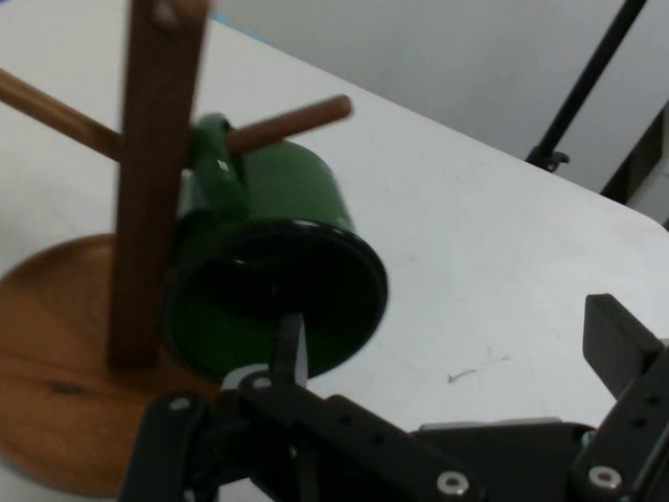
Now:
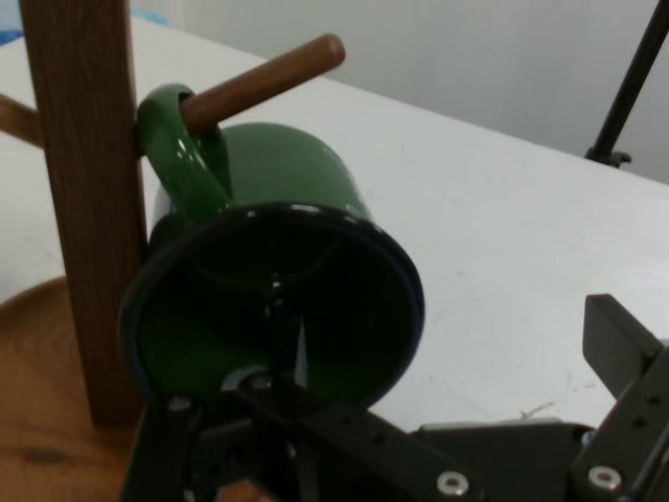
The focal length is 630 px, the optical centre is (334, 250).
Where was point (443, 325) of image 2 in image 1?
[394, 303]
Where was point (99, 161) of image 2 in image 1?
[159, 175]
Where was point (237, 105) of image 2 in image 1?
[267, 141]
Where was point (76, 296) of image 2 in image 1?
[119, 269]
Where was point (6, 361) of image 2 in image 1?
[32, 307]
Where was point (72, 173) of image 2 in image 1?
[136, 181]
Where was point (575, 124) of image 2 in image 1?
[525, 116]
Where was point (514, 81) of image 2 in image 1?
[476, 69]
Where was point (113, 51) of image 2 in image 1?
[186, 102]
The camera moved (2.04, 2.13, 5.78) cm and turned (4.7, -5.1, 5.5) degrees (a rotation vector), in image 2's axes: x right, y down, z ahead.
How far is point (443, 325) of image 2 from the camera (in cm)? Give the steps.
Match in image 1: (394, 303)
Lens distortion: small
With the camera's turn undone = (394, 303) rotated by (-4.7, 5.1, -5.5) degrees = (460, 348)
Shift in y = 348 − 325 = 23 px
Pixels from centre = 348 − 250 = 98 px
Depth = (focal length × move down − pixels from centre × move ahead) / shift = (630 × 2.13 − 98 × 5.78) / 23 = (1341.9 − 566.44) / 23 = 775.46 / 23 = 33.7 cm
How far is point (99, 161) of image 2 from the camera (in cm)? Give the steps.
Match in image 1: (159, 175)
Lens distortion: small
With the camera's turn undone = (159, 175) rotated by (-4.7, 5.1, -5.5) degrees = (215, 242)
Shift in x = 215 − 99 = 116 px
Pixels from centre = 215 − 334 = -119 px
Depth = (focal length × move right − pixels from centre × move ahead) / shift = (630 × 2.04 − (-119) × 5.78) / 116 = (1285.2 − (-687.82)) / 116 = 1973.02 / 116 = 17.0 cm
